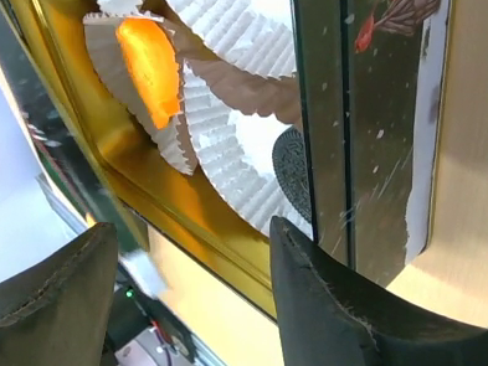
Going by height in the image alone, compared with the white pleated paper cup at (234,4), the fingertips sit lower.
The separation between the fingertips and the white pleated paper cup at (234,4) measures 2.8 inches.
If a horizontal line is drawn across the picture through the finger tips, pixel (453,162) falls above it.
